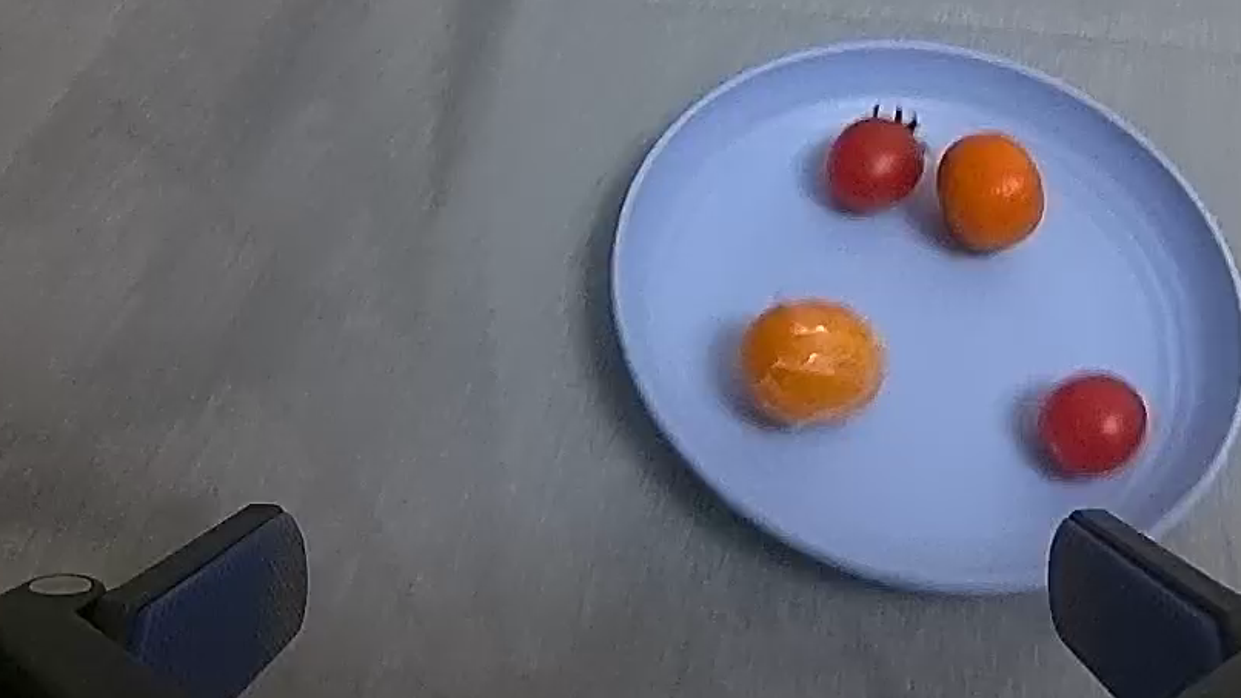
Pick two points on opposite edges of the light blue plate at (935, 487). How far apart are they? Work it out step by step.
Real size ~ 20.0 cm
Edges: (620, 213), (1240, 420)
Size in the image = sqrt((1240 - 620)**2 + (420 - 213)**2) = 654 px
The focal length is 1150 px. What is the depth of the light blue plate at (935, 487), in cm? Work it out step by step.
Depth = focal length * real size / size in the image = 1150 * 20.0 / 654 = 35.2 cm
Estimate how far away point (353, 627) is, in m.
0.23
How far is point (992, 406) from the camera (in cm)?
33.7
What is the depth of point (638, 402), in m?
0.33
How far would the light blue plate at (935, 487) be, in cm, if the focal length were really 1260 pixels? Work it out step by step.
Depth = focal length * real size / size in the image = 1260 * 20.0 / 654 = 38.5 cm
